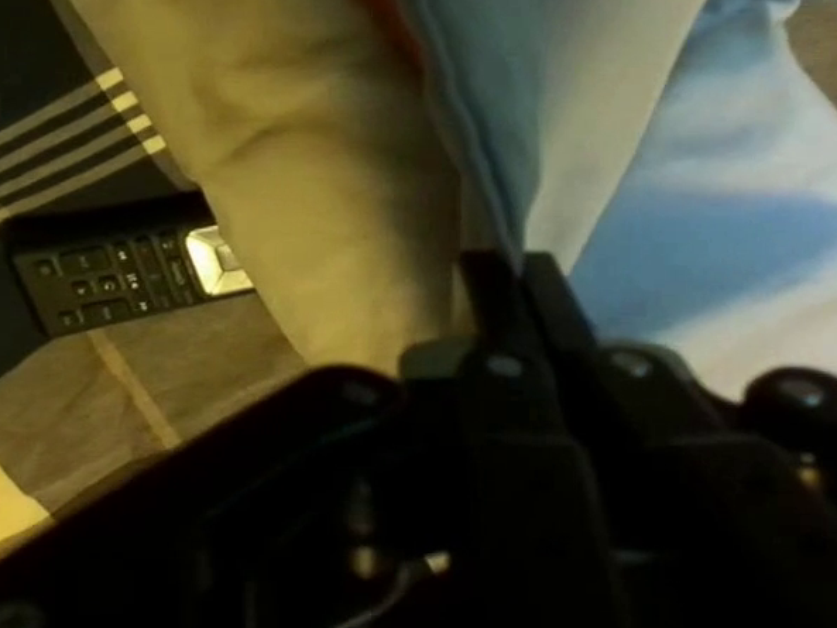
A card covers exactly one half of the image, left or right. Which half must it be if the black remote is hidden? Left.
If you were aiming the camera, would you swing it right or left to put the black remote dead centre? Left.
